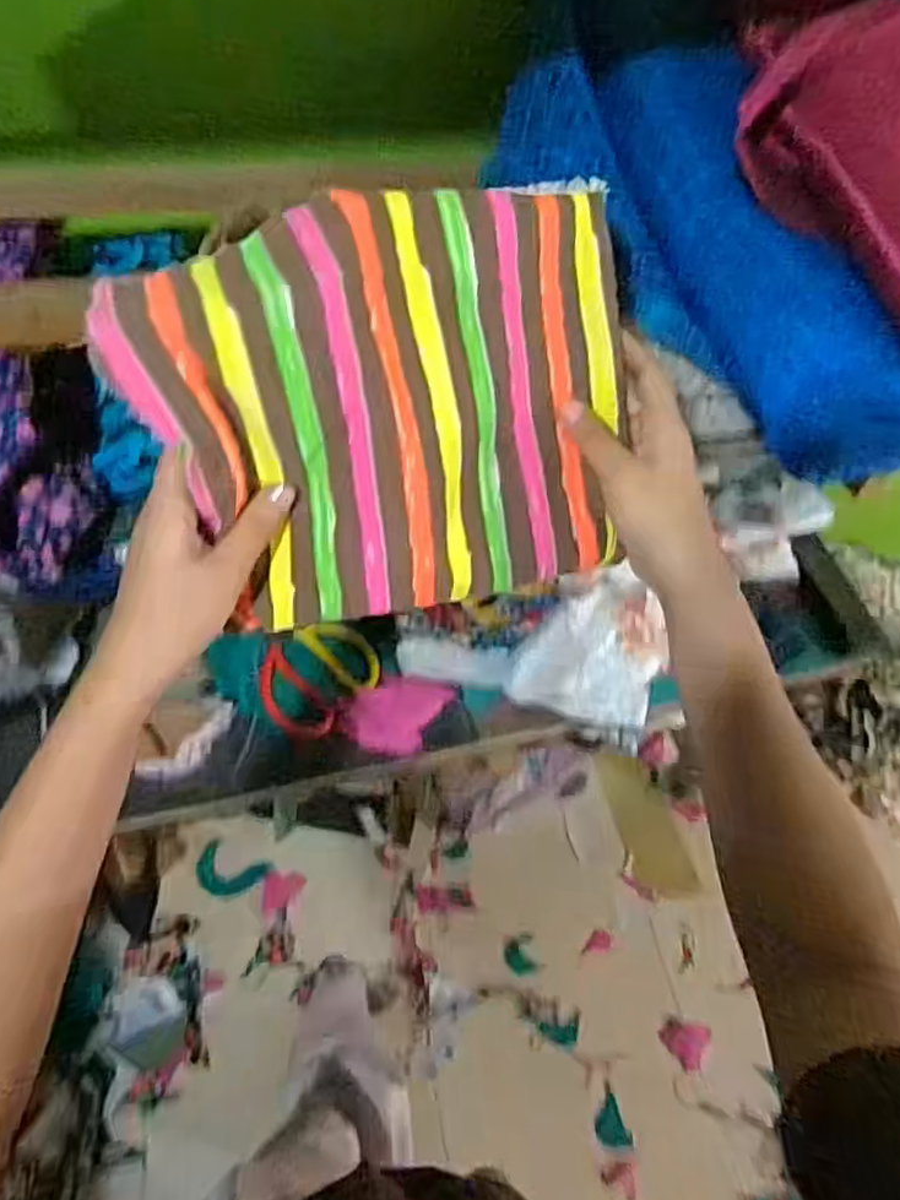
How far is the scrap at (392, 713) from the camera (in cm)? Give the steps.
Edges: (348, 704), (451, 704)
Actual size ≈ 10.8 cm
Size in the image = 451 - 348 = 103 px
Focal length ≈ 760 px
Depth = focal length * actual size / size in the image = 760 * 10.8 / 103 = 79.7 cm
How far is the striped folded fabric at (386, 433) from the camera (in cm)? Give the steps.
Edges: (86, 343), (620, 343)
Actual size ≈ 26.4 cm
Size in the image = 620 - 86 = 534 px
Depth = focal length * actual size / size in the image = 760 * 26.4 / 534 = 37.6 cm
